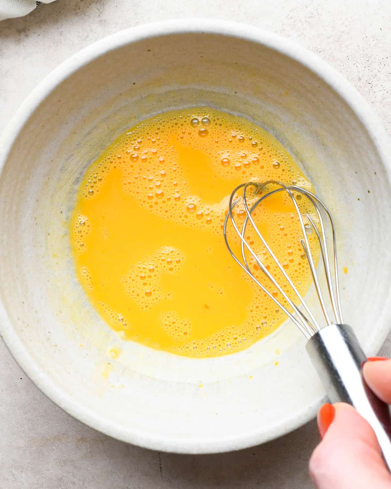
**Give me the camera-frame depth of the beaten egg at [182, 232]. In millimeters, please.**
Around 322 mm

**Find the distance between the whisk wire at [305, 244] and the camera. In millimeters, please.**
Around 306 mm

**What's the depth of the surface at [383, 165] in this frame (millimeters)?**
Around 275 mm

